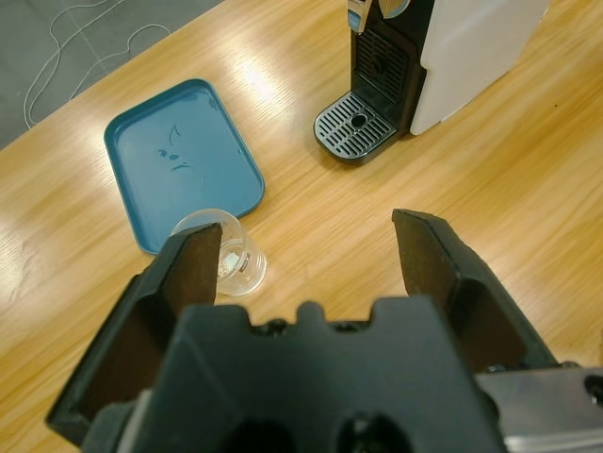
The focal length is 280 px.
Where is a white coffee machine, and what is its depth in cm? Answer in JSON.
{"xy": [471, 39], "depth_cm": 24.6}
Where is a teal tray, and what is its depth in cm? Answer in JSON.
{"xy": [180, 160], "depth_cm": 37.7}
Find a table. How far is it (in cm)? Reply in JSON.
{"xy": [311, 202], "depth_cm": 33.6}
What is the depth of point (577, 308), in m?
0.266
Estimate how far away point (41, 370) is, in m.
0.311
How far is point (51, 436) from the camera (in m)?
0.288
